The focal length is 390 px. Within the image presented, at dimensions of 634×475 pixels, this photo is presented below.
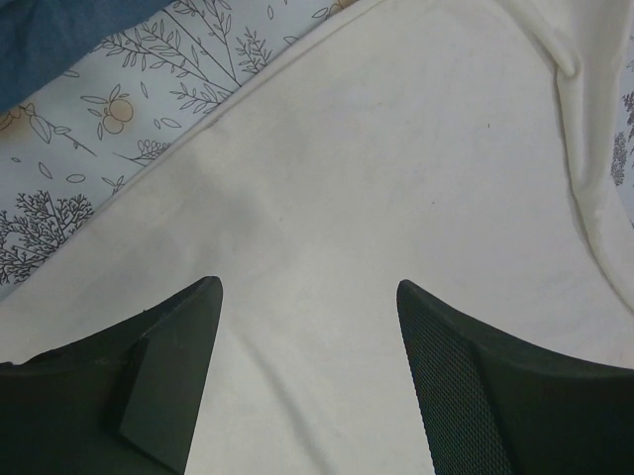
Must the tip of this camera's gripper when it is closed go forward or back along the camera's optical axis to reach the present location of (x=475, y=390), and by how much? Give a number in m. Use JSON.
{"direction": "back", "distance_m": 0.071}

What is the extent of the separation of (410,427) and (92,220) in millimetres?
266

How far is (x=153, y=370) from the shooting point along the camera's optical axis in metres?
0.089

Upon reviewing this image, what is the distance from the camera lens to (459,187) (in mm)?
266

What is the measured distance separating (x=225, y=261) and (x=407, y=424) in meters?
0.198

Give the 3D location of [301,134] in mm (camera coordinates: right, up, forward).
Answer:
(-4, 59, 213)

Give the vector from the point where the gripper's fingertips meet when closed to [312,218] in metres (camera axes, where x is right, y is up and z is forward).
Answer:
(0.003, 0.031, 0.078)

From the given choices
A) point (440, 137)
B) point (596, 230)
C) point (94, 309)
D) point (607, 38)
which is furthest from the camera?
point (596, 230)

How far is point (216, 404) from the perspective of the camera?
230mm

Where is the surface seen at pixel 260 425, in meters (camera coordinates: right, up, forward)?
(-0.031, -0.117, 0.245)

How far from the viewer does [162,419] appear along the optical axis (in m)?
0.095

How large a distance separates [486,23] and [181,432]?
27.9 centimetres

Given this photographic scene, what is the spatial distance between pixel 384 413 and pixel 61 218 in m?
0.244

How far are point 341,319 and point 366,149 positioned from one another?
0.107 meters

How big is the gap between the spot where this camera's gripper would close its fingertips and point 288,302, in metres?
0.087

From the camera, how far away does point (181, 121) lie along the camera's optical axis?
0.188 metres

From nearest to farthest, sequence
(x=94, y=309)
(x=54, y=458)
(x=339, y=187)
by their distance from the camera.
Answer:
(x=54, y=458) < (x=94, y=309) < (x=339, y=187)

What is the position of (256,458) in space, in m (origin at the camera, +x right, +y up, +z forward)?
(-0.034, -0.141, 0.250)

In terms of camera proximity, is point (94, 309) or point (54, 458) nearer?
point (54, 458)

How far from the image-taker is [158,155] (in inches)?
7.37

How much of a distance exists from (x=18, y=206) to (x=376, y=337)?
0.216 meters

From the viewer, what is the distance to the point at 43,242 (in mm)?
176

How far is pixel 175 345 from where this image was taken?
0.337ft

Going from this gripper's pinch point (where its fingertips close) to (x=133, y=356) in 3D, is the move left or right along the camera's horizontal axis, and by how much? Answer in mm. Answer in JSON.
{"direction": "left", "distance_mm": 35}

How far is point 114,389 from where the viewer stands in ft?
0.236

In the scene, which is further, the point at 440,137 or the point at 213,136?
the point at 440,137
